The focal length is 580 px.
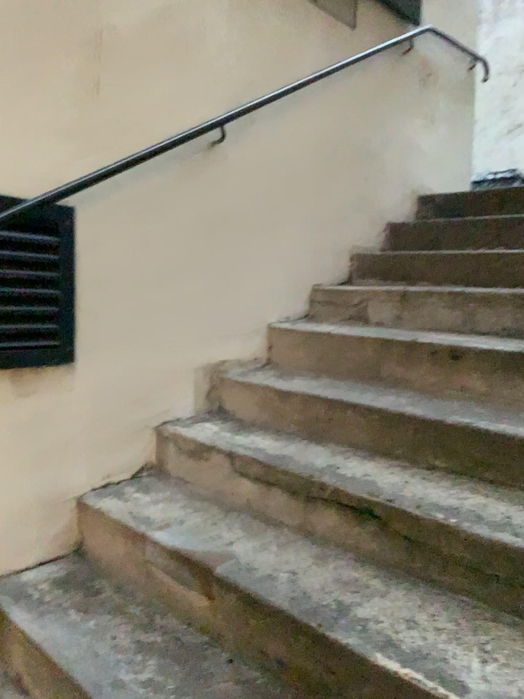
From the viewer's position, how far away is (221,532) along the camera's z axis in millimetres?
1560

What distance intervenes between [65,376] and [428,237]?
6.23ft

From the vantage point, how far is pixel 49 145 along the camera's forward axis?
65.9 inches

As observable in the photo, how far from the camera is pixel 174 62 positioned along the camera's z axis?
1996 millimetres

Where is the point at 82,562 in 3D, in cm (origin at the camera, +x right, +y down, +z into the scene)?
(-53, 65, 172)

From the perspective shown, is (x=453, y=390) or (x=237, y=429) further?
(x=237, y=429)

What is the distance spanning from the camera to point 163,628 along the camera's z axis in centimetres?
139

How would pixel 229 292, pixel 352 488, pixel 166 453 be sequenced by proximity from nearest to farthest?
pixel 352 488, pixel 166 453, pixel 229 292

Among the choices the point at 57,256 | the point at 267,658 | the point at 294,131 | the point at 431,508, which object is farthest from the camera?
the point at 294,131

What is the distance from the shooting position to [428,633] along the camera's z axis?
110 cm

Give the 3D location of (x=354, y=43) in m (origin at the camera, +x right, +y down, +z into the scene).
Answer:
(0.44, -1.40, 2.74)

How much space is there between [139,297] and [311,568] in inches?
40.8

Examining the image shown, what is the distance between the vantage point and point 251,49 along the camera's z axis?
7.35 ft

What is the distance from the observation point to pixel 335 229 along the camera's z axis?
9.19ft

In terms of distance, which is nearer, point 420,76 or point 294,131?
point 294,131

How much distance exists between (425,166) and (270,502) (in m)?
2.52

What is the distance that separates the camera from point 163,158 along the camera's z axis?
2.00 m

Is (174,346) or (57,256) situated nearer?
(57,256)

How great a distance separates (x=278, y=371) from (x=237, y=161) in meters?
0.84

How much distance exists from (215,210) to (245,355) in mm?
584

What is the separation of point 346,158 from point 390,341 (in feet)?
3.76

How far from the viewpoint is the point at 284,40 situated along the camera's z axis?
236cm

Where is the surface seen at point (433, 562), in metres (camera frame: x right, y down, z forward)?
(0.38, 0.48, 1.28)
